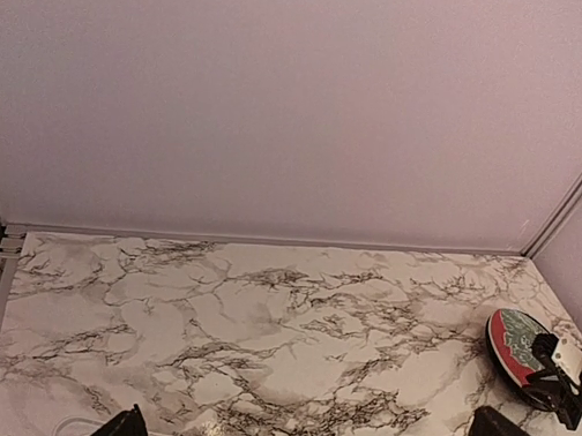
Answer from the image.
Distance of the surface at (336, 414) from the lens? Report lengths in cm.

approximately 43.1 centimeters

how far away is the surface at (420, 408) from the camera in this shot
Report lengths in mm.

approximately 467 millimeters

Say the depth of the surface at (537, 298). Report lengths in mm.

approximately 768 millimeters

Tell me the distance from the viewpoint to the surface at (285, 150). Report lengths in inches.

approximately 21.7 inches

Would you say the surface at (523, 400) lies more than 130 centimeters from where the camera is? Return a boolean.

false

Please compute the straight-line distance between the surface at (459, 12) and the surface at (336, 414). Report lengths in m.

approximately 0.554 meters

